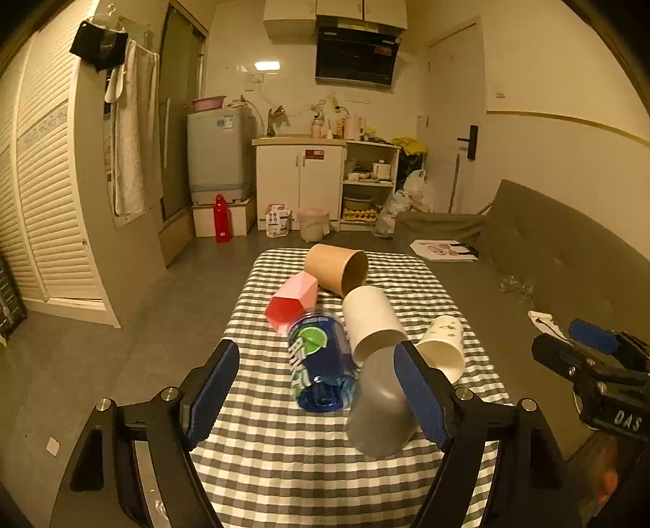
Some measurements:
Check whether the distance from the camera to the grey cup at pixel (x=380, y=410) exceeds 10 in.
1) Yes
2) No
2)
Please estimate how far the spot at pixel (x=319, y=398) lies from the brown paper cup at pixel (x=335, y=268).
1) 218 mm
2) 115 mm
1)
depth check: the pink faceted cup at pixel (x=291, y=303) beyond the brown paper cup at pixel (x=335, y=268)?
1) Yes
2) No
2)
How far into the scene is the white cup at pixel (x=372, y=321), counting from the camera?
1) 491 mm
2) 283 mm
2)
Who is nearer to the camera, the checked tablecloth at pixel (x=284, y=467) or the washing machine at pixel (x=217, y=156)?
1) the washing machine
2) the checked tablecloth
2)
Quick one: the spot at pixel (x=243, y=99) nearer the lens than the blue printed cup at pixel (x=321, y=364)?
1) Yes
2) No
2)
